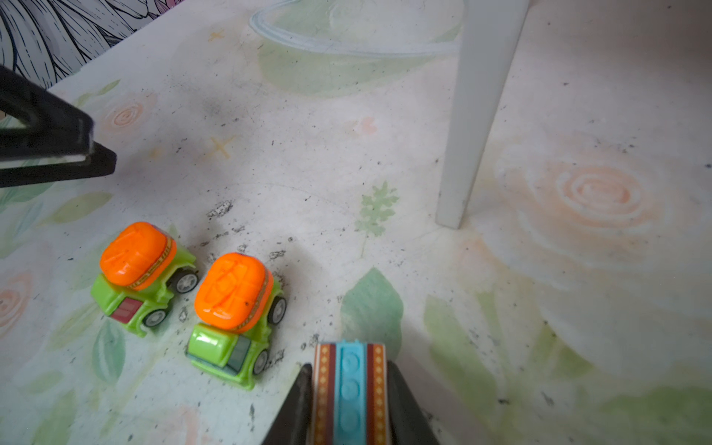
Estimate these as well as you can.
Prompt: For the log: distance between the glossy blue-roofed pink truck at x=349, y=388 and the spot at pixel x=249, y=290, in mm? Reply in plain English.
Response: Best guess: 52 millimetres.

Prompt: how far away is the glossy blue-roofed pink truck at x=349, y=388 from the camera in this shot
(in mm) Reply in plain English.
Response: 79 millimetres.

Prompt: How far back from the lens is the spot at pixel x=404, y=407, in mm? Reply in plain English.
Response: Depth: 70 millimetres.

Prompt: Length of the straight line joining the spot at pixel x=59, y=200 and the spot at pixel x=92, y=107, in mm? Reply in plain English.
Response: Just about 123 millimetres.

